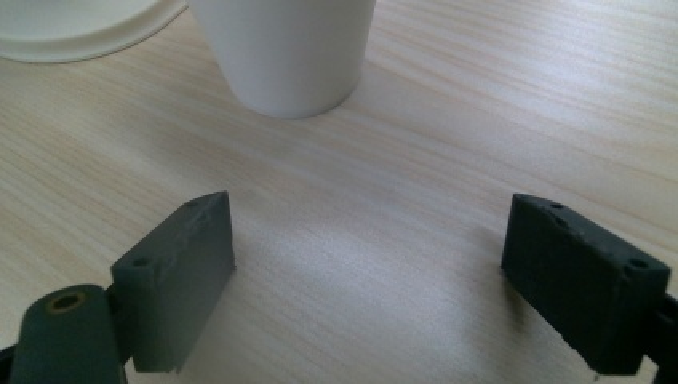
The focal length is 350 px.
Is the point at (x=486, y=154) out past 0.3 m from the camera?
No.
Figure out whether the point at (x=199, y=348) or the point at (x=275, y=164) is nearer the camera.
It's the point at (x=199, y=348).
Roughly how far is the point at (x=263, y=56) from the point at (x=199, y=348) in the actual scene? Roughly is fine.
Best guess: 0.09 m.
Between the point at (x=290, y=314) and the point at (x=552, y=306), which is at greater depth?
The point at (x=290, y=314) lies farther out.
